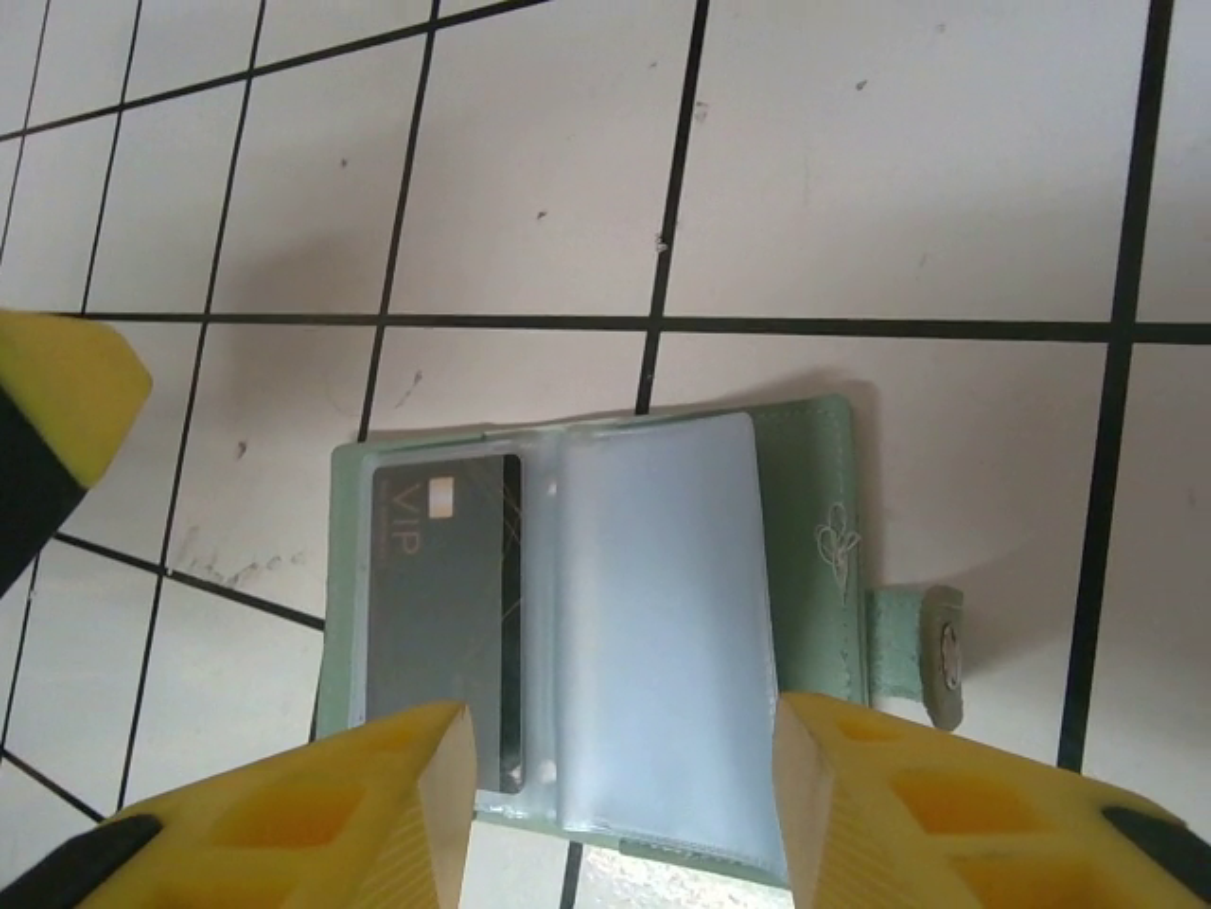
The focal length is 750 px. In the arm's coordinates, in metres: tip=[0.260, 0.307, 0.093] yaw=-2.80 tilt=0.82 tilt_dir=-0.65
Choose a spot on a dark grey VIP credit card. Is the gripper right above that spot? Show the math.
Dark grey VIP credit card: at (443, 639)
Where the gripper would land: (808, 681)
Offset right in the image ~ -0.096 m
Offset up in the image ~ 0.009 m
Image right, in the arm's axes = (cos(yaw), sin(yaw)) = (cos(-2.80), sin(-2.80)) = (-0.942, -0.335)
Image up, in the arm's axes = (-sin(yaw), cos(yaw)) = (0.335, -0.942)
Move = offset right * image right + offset up * image up = -0.096 * (-0.942, -0.335) + 0.009 * (0.335, -0.942) = (0.093, 0.024) m
Target = tip + move = (0.260, 0.307) + (0.093, 0.024) = (0.353, 0.331) m
Distance to move = sqrt(0.093**2 + 0.024**2) = 0.096 m
Lined up (within 0.02 m)? 0.096 >= 0.02, so no
